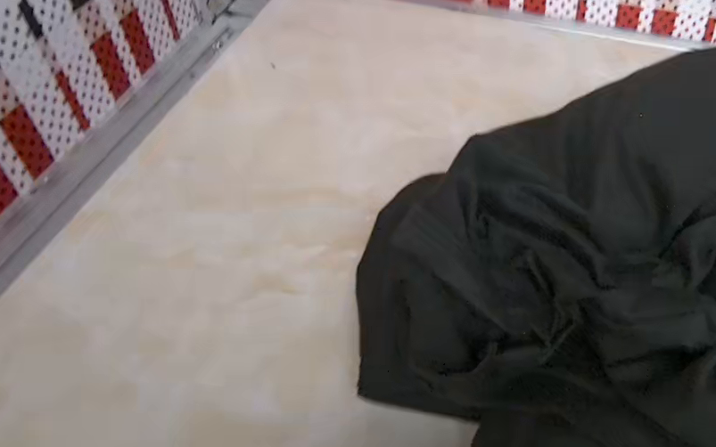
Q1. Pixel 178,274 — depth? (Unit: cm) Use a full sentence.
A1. The image puts pixel 178,274 at a depth of 31.9 cm.

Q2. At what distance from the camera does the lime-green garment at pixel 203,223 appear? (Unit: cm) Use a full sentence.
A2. I don't see the lime-green garment anywhere in the frame.

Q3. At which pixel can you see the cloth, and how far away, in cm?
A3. 683,292, 18.5 cm

